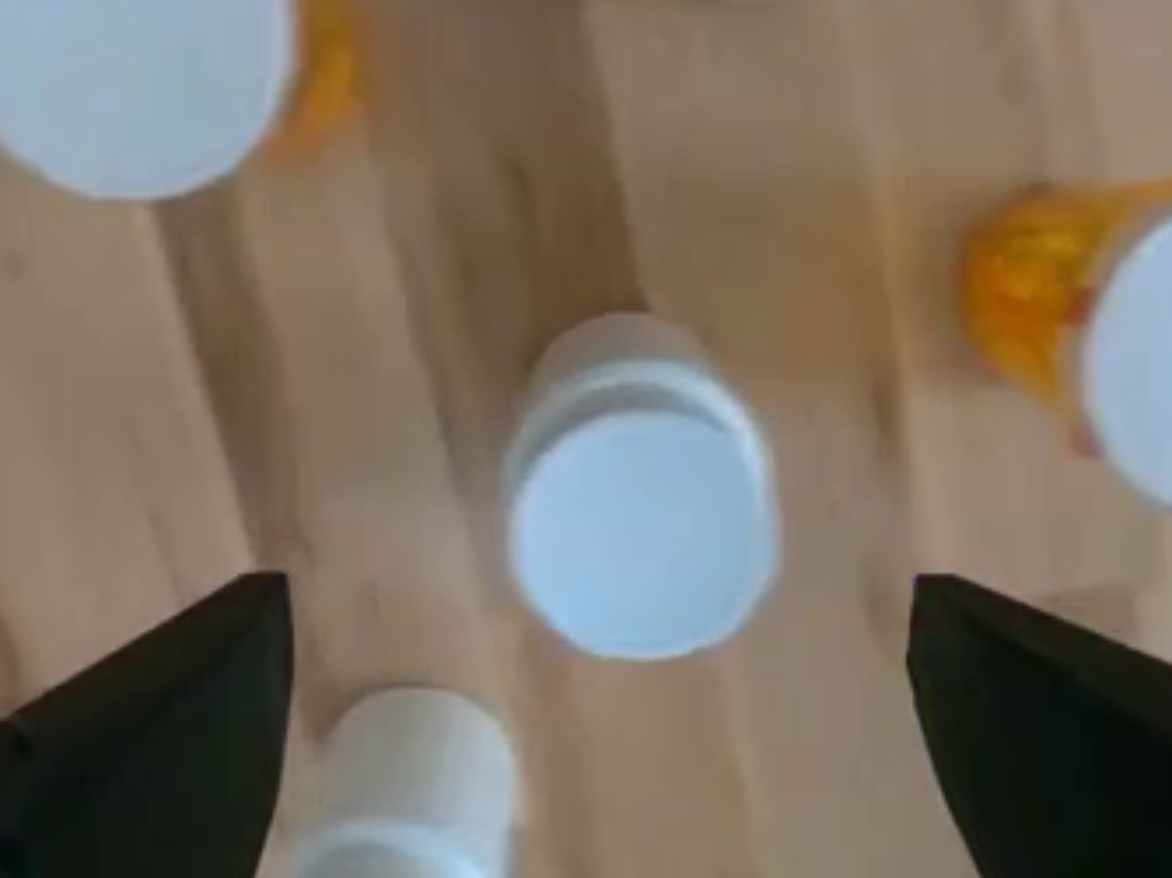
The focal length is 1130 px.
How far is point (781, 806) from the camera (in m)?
0.238
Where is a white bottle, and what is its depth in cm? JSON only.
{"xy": [369, 858], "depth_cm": 18.2}
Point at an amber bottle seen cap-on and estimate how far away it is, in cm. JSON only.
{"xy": [124, 19], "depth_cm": 14.6}
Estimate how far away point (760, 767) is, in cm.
23.6
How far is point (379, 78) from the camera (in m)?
0.209
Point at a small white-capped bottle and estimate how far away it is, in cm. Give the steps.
Location: (638, 508)
Endpoints: (505, 486), (774, 486)
Size in the image = 774 - 505 = 269 px
Physical size ≈ 3.6 cm
Depth = focal length * physical size / size in the image = 1130 * 3.6 / 269 = 15.1 cm
